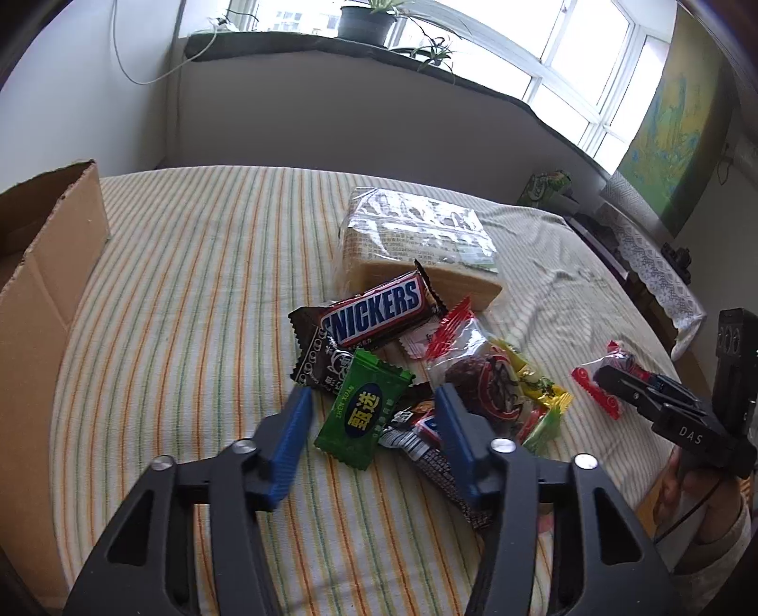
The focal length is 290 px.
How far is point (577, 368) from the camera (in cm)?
18.1
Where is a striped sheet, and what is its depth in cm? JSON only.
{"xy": [183, 351], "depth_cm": 11.8}
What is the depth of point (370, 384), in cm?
11.2
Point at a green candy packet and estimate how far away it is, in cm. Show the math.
Position in the image: (374, 384)
Opposite edges: (336, 397), (386, 421)
Apparent size = √((386 - 336)² + (421 - 397)²) = 55 px
Actual size ≈ 2.2 cm
Depth = focal length × actual size / apparent size = 290 × 2.2 / 55 = 11.6 cm
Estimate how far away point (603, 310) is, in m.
0.277
